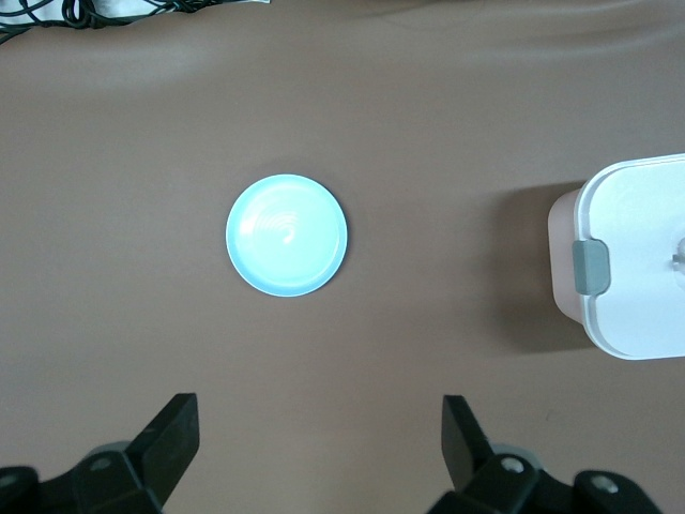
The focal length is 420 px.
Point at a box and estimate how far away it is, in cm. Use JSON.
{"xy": [643, 258], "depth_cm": 48.3}
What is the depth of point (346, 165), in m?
0.639
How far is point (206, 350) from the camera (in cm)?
66.1
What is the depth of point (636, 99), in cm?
62.1
